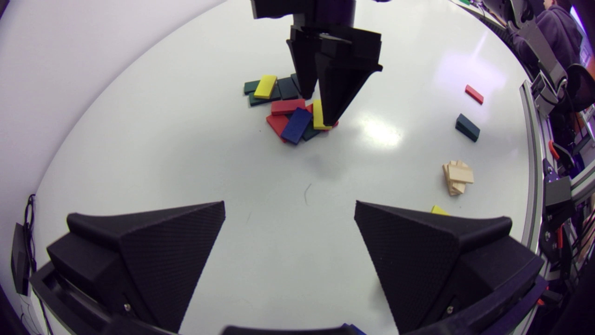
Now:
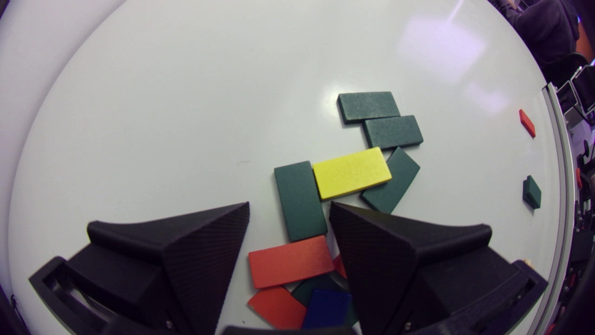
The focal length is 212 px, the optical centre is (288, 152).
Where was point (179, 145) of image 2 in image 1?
[252, 71]
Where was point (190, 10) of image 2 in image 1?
[259, 23]
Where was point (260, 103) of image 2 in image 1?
[289, 61]
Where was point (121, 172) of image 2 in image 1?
[218, 80]
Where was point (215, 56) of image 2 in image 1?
[272, 45]
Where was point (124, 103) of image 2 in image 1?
[222, 57]
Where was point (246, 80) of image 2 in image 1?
[284, 54]
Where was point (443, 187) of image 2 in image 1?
[370, 97]
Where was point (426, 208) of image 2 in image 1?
[357, 101]
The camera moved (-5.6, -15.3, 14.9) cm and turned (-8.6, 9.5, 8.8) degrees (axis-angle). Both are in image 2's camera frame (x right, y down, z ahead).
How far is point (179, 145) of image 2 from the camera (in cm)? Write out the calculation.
In image 1: (252, 71)
Lens distortion: too large to triangulate
Estimated depth ≈ 12.9 cm
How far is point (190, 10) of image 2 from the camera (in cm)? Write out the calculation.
In image 1: (259, 23)
Lens distortion: too large to triangulate
Estimated depth ≈ 18.9 cm
